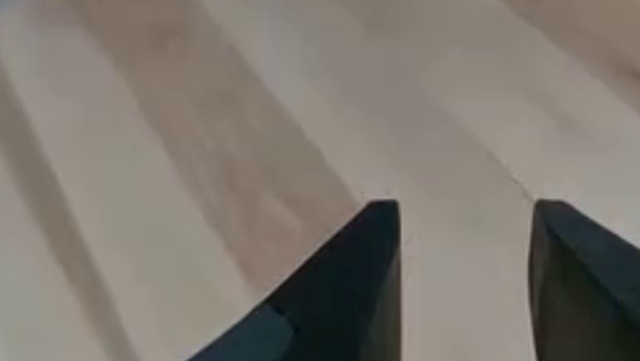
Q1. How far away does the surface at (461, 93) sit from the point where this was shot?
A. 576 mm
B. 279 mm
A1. B

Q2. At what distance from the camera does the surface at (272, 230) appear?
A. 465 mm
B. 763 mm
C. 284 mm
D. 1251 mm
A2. C

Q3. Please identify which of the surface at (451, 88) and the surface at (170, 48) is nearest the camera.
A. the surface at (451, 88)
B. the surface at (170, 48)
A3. A

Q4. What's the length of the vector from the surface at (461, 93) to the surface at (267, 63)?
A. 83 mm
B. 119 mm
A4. A

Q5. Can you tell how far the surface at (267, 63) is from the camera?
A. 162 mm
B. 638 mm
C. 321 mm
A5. C

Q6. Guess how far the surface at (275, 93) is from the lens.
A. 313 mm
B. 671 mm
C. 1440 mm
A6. A

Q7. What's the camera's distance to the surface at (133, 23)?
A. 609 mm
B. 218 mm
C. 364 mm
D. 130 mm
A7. C

